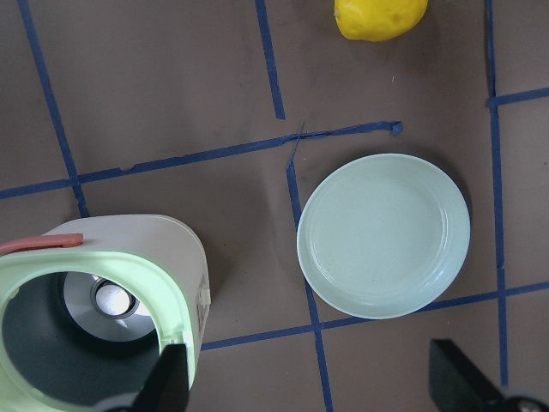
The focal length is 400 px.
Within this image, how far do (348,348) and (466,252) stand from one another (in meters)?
0.19

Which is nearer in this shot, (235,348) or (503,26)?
(503,26)

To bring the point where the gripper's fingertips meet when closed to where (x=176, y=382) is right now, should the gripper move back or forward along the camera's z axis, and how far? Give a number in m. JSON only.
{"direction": "back", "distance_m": 0.031}

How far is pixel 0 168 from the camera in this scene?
447mm

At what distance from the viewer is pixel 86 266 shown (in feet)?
0.98

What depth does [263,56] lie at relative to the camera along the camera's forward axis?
0.43 meters

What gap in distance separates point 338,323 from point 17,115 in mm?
446

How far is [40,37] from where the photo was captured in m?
0.41

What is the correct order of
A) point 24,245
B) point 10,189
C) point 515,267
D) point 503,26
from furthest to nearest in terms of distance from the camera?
point 515,267
point 10,189
point 503,26
point 24,245

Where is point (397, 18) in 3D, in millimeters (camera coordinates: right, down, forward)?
(111, -174, 373)

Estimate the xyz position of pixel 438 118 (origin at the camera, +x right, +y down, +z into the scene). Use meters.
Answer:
(0.179, -0.095, 0.447)

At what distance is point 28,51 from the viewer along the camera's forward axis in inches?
16.44

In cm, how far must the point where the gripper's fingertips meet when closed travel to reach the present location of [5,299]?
27.1

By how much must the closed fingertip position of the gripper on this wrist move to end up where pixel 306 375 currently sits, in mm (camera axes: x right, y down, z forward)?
(25, 167, 362)

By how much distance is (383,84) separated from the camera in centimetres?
43.6

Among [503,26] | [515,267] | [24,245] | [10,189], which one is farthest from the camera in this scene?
[515,267]

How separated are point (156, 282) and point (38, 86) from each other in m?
0.28

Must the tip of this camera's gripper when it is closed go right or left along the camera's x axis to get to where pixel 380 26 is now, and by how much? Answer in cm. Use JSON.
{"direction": "right", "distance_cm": 8.5}

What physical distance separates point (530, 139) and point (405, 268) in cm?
20.6

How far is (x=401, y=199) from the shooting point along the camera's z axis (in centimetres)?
45.9

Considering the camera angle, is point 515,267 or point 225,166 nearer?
point 225,166

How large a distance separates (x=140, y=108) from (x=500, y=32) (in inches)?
15.77

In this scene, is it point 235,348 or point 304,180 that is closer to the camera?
point 304,180

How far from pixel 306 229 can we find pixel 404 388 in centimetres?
26.9

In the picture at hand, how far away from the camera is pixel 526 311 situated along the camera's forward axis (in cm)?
50.8

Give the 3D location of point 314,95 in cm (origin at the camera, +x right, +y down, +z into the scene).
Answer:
(3.8, -11.9, 43.7)

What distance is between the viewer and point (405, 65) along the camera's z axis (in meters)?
0.43
